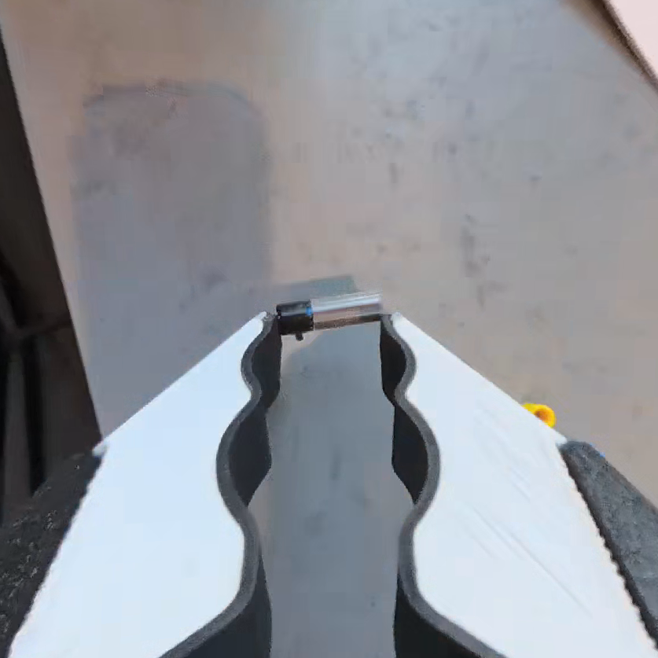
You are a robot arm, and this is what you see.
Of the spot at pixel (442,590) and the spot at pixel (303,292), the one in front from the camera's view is the spot at pixel (442,590).
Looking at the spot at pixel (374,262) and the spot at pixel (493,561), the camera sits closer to the spot at pixel (493,561).
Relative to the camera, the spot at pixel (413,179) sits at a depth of 18 cm.
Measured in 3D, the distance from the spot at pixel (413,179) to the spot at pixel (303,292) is 4 cm.
